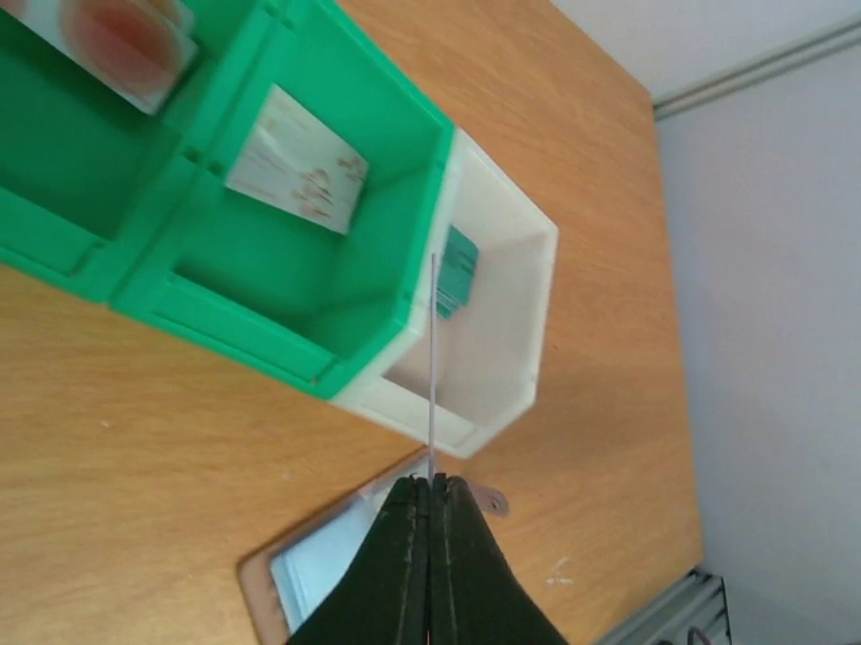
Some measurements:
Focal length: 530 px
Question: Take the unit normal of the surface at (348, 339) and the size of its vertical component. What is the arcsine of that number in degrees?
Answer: 3

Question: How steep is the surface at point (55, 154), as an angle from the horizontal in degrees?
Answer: 1

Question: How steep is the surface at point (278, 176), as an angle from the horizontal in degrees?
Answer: 3

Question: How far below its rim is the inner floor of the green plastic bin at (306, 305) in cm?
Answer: 7.7

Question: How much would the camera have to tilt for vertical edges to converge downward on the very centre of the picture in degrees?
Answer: 46

